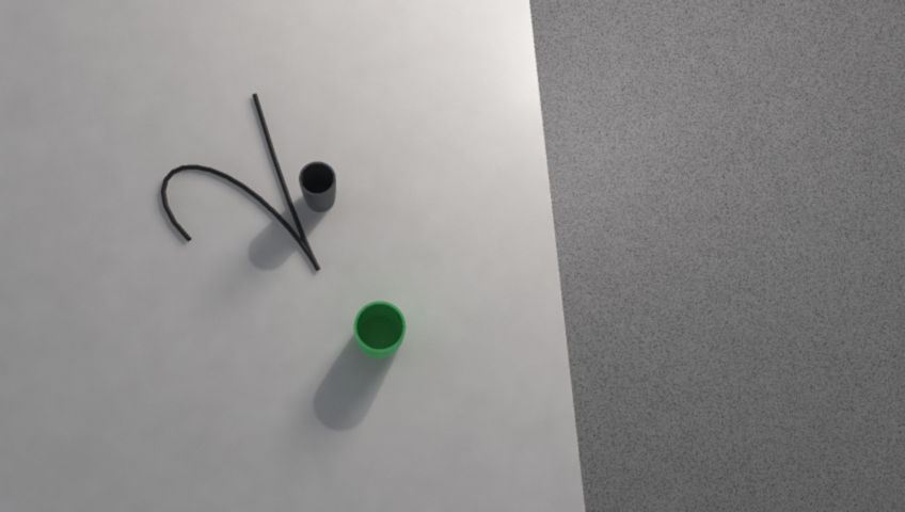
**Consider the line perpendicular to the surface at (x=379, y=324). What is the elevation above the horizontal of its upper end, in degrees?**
roughly 90 deg

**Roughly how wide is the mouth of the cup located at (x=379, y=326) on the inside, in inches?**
roughly 2 inches

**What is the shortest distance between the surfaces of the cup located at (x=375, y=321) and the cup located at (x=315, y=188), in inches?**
roughly 6 inches

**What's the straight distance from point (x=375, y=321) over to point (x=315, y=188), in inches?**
roughly 8 inches

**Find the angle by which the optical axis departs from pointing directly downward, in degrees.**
roughly 17 deg

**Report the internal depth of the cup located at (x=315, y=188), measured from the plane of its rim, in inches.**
roughly 3 inches

